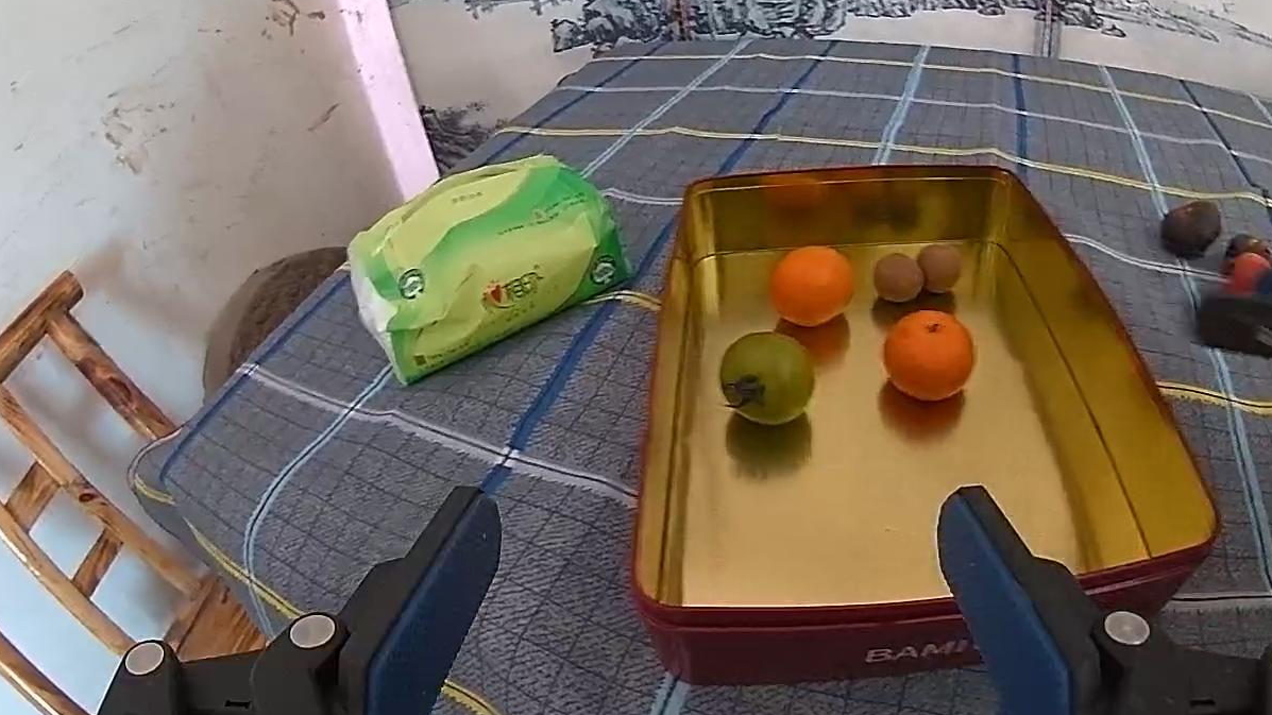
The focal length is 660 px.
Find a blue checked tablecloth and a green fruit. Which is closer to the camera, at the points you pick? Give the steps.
Blue checked tablecloth: pixel (531, 404), depth ≈ 28.3 cm
Green fruit: pixel (766, 379), depth ≈ 24.6 cm
Depths: 24.6 < 28.3
Closer: green fruit
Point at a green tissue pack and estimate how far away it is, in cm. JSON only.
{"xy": [492, 268], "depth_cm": 30.1}
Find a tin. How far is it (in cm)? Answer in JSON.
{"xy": [1128, 360], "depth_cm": 20.8}
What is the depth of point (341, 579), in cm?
21.5
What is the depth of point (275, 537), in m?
0.23
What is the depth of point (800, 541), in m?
0.22
